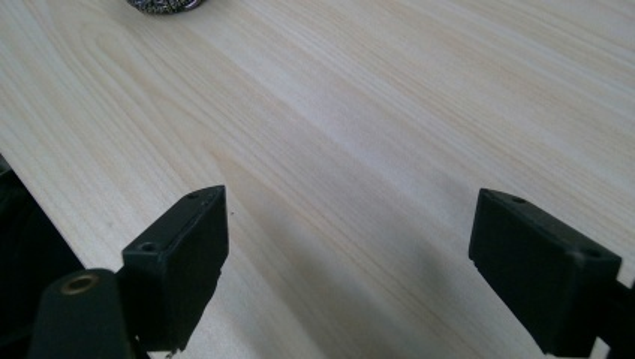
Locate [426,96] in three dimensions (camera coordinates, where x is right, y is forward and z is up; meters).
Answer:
(0.050, 0.148, 0.038)

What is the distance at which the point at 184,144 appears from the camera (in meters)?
0.147

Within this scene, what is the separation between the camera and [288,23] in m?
0.168

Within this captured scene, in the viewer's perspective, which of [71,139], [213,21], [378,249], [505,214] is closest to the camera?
[505,214]

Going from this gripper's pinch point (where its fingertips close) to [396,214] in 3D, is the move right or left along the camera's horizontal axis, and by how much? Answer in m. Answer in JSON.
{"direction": "right", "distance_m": 0.023}

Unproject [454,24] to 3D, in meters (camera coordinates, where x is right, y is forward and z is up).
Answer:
(0.068, 0.161, 0.077)

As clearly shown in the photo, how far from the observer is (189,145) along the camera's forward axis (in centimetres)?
14.7

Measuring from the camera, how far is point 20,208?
0.145m

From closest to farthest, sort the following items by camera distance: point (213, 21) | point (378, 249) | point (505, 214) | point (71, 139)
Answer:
1. point (505, 214)
2. point (378, 249)
3. point (71, 139)
4. point (213, 21)

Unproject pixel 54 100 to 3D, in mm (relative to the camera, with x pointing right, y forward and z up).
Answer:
(-131, 161, 39)

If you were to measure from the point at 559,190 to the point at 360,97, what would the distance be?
0.090 meters

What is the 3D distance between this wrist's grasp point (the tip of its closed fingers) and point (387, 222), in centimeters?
2.7

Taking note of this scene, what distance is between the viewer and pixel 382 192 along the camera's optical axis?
5.24 inches

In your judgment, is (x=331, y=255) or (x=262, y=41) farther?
(x=262, y=41)

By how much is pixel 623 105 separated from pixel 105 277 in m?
0.196

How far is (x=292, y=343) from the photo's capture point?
0.380 ft

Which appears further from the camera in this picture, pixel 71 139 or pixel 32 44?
pixel 32 44

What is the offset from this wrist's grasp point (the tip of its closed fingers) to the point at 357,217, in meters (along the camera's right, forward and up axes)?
(0.007, 0.018, -0.009)

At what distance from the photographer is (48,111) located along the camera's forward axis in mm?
159

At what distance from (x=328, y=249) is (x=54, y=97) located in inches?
6.14

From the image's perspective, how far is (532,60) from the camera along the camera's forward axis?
0.151 metres

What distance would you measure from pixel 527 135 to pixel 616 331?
95mm

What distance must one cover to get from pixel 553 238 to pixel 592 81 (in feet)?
0.394

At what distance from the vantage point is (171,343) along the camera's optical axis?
2.58 inches

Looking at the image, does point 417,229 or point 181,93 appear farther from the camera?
point 181,93

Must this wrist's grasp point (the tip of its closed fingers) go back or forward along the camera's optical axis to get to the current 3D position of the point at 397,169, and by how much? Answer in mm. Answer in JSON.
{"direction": "forward", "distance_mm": 24}
